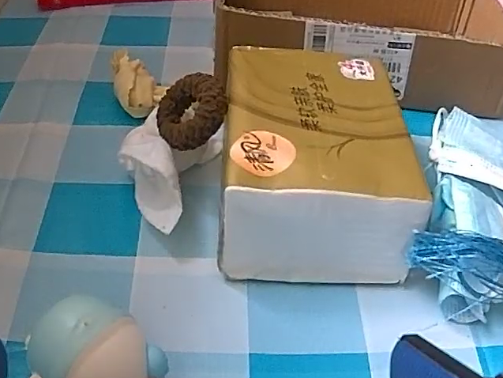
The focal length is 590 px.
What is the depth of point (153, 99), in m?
0.38
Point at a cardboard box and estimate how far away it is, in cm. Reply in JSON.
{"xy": [449, 48], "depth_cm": 36.9}
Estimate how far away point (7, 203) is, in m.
0.33
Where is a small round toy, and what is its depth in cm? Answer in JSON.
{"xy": [89, 359], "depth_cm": 21.0}
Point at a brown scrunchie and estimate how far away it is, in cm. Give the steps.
Location: (199, 91)
Edge pixels: (163, 139), (219, 82)
Apparent size = sqrt((219 - 163)^2 + (139 - 82)^2) = 80 px
Actual size ≈ 4.3 cm
Distance = focal length * actual size / apparent size = 590 * 4.3 / 80 = 31.7 cm
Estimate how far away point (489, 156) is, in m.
0.32
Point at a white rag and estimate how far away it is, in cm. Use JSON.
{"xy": [147, 156], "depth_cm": 30.1}
